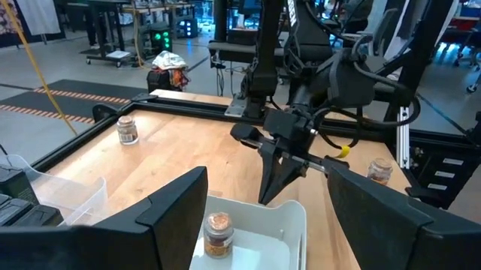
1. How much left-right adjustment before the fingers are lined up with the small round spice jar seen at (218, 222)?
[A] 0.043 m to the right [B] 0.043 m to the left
[B]
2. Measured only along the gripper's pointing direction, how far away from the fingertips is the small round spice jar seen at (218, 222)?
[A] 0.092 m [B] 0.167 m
[B]
